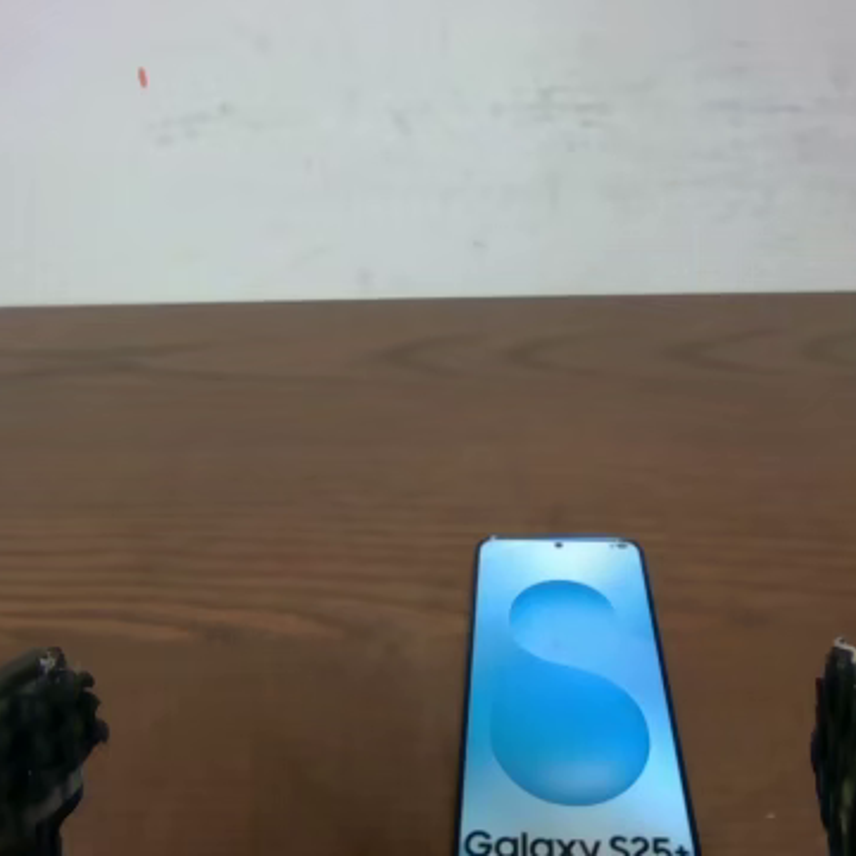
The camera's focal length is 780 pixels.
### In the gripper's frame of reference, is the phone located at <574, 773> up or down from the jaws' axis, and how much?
Down 14.2 cm

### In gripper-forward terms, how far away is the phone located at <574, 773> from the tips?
10.7 cm

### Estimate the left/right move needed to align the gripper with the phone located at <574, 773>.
Right 3.8 cm

